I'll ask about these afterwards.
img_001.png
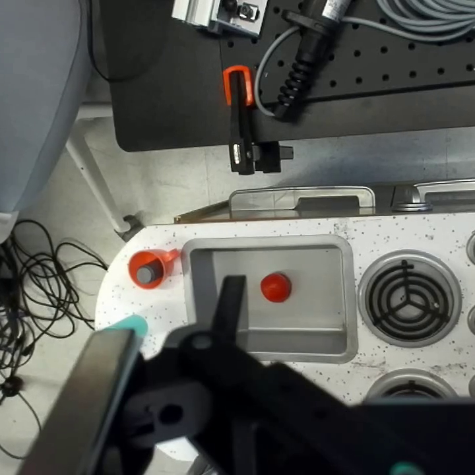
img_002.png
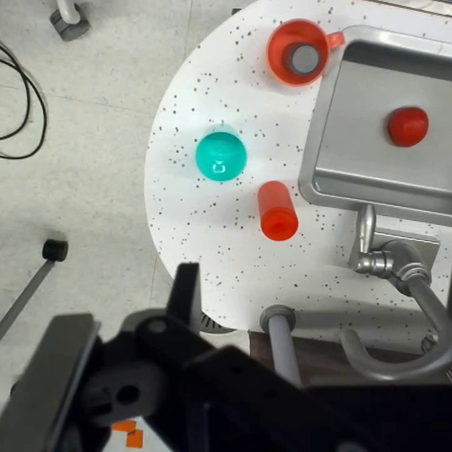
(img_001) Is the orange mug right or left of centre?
Left
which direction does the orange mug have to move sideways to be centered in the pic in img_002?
Left
